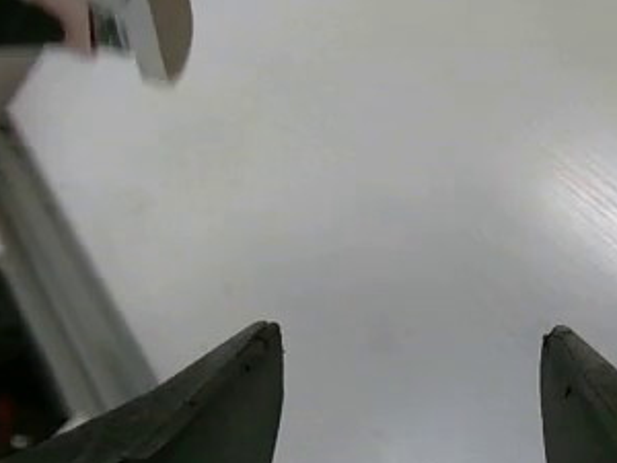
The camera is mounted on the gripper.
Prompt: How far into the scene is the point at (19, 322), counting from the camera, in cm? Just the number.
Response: 69.9

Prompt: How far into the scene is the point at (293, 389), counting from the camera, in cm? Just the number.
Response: 49.1

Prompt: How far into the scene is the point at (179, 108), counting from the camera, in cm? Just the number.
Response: 64.6

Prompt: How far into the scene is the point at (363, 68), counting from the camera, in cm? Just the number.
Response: 52.5

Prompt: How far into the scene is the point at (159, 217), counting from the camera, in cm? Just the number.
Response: 62.6

